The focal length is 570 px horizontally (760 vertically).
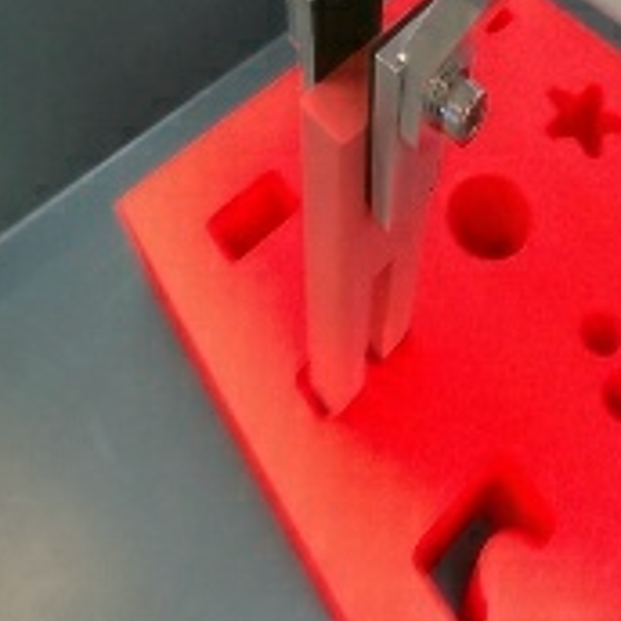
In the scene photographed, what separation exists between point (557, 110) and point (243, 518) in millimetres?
204

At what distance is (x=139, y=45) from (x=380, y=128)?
24.8cm

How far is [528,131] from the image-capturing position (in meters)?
0.25

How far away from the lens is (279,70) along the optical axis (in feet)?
1.18

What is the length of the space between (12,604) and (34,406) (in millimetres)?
68

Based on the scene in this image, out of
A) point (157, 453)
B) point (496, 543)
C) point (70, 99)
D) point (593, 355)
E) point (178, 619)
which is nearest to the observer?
point (496, 543)

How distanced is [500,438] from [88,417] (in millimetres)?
187

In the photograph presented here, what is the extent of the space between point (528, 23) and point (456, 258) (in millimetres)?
124

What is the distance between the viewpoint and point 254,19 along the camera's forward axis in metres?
0.36

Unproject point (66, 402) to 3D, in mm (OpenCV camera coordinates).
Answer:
(-116, 33, 277)

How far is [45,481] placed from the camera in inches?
10.28

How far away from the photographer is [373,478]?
0.19 metres

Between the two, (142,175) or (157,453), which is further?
(142,175)

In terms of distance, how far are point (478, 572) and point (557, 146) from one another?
0.486 ft

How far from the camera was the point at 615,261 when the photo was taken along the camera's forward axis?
218 mm

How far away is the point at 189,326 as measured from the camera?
22.7 cm

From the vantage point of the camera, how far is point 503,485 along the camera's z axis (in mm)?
201

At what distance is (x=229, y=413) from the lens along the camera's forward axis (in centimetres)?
22.0

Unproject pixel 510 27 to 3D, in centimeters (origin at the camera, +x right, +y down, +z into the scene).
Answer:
(10.5, -11.1, 28.2)

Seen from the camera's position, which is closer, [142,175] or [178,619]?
[178,619]

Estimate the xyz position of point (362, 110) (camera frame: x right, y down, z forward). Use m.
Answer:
(0.012, -0.035, 0.128)

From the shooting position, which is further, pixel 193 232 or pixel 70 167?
pixel 70 167

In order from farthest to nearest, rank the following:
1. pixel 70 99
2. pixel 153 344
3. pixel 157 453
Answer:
1. pixel 70 99
2. pixel 153 344
3. pixel 157 453
